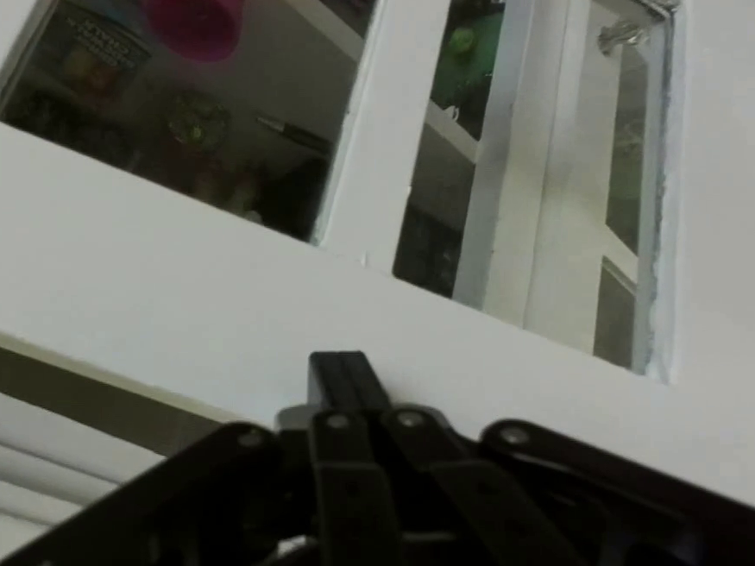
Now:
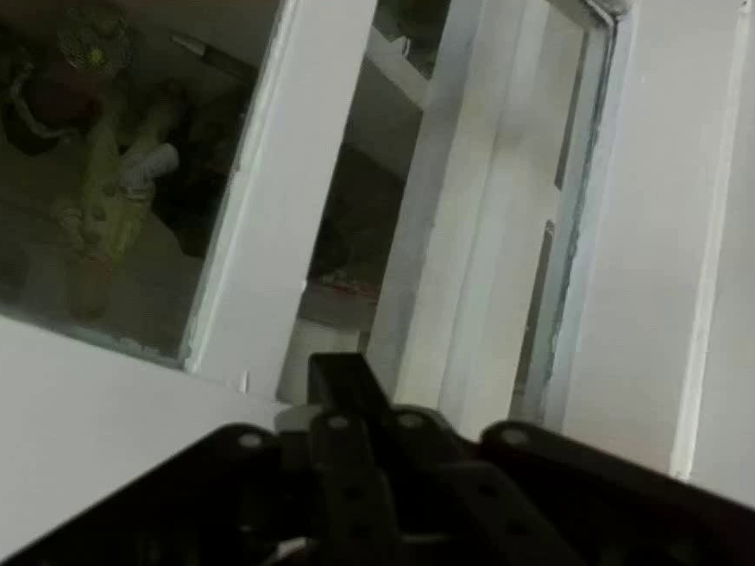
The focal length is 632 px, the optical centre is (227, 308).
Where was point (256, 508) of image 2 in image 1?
on the gripper
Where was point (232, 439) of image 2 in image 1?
on the gripper
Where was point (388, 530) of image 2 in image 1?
on the gripper
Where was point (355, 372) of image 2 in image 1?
on the gripper
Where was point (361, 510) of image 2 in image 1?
on the gripper
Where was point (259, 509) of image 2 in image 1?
on the gripper
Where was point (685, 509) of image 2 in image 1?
on the gripper
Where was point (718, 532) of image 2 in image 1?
on the gripper
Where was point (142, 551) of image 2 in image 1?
on the gripper
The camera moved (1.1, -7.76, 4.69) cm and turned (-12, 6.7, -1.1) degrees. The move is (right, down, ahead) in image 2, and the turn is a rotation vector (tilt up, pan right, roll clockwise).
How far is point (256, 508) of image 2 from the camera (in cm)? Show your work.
Match in image 1: it moves with the camera, so can't triangulate
Depth ≈ 12.1 cm
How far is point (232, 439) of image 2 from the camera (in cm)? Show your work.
Match in image 1: it moves with the camera, so can't triangulate
Depth ≈ 11.8 cm
